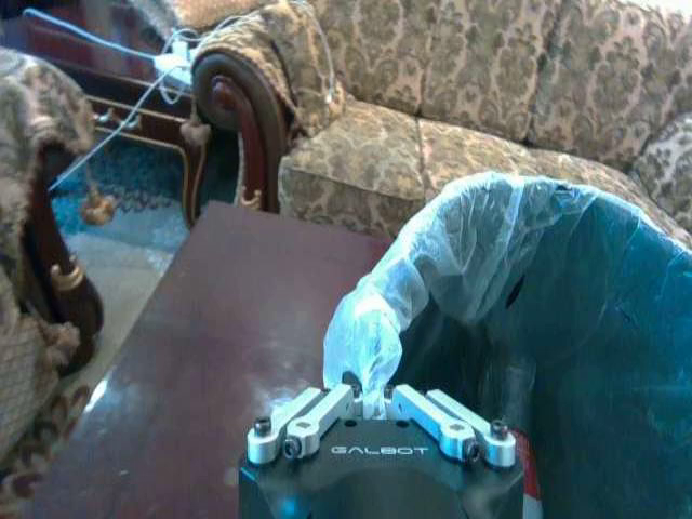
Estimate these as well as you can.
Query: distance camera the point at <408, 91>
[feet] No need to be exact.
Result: 5 feet.
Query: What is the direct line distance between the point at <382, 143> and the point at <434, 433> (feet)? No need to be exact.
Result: 4 feet.
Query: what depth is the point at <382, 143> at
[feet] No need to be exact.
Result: 4 feet.
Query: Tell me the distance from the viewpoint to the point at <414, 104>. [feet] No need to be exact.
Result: 5 feet.
